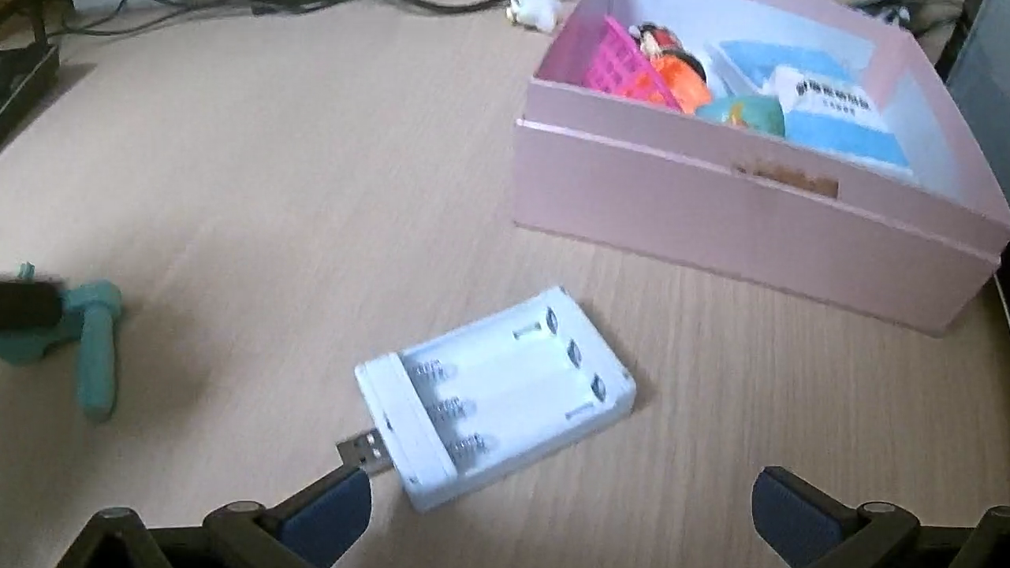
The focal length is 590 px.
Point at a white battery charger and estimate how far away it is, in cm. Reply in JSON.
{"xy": [493, 394], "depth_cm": 18.1}
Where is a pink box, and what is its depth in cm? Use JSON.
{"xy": [750, 217], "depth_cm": 20.6}
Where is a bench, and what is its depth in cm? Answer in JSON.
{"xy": [316, 177], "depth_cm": 24.4}
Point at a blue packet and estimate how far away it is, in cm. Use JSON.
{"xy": [836, 122], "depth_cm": 24.6}
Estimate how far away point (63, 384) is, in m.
0.170
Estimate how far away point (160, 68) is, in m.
0.308
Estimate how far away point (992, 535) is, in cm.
6.9
